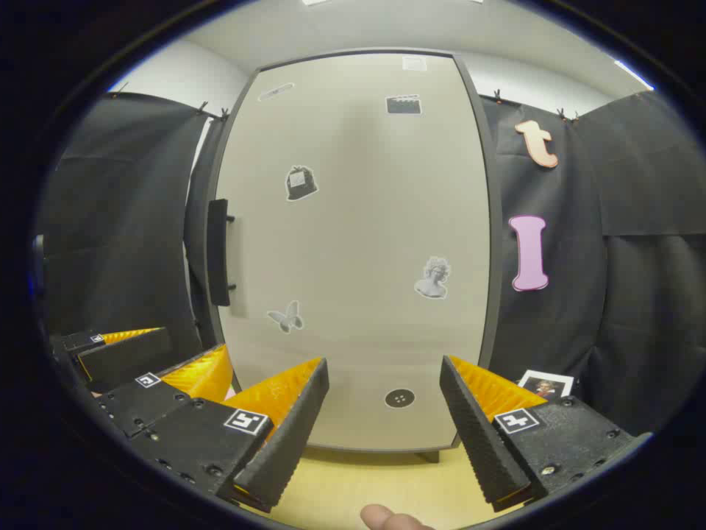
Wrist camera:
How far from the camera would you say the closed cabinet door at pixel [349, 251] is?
around 27.2 centimetres
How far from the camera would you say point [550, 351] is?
around 69.3 centimetres
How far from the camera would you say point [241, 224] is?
around 29.0 centimetres
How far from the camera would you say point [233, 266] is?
around 29.7 centimetres
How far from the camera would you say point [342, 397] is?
around 29.3 centimetres
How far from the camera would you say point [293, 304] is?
around 28.9 centimetres
